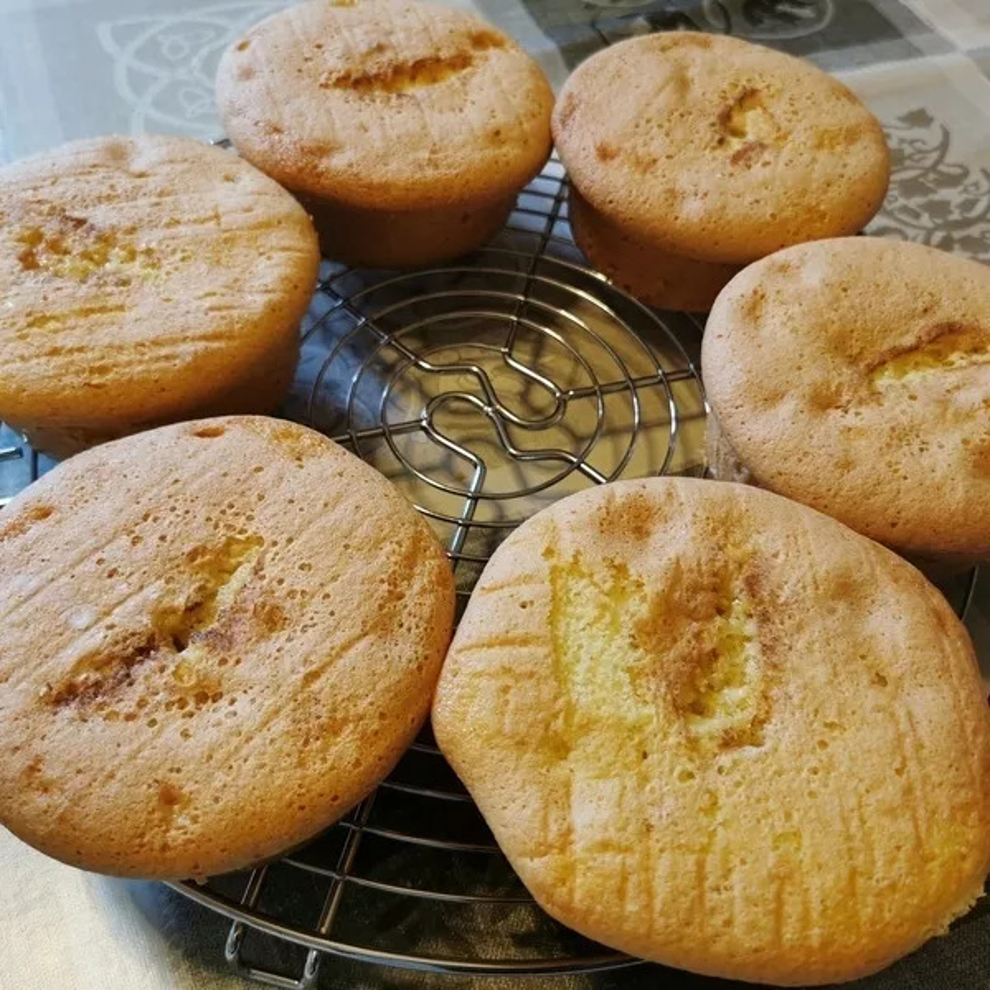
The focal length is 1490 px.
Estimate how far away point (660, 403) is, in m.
0.44
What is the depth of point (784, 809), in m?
0.32
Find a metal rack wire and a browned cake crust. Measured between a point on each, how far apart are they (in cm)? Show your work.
Metal rack wire: pixel (474, 464), depth ≈ 42.0 cm
Browned cake crust: pixel (718, 147), depth ≈ 42.7 cm
Offset across the image ≈ 11.5 cm
Depth offset = 42.7 − 42.0 = 0.7 cm
Distance = √(offset across the image² + depth offset²) = √(11.5² + 0.7²) = 11.5 cm
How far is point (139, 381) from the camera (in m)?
0.37
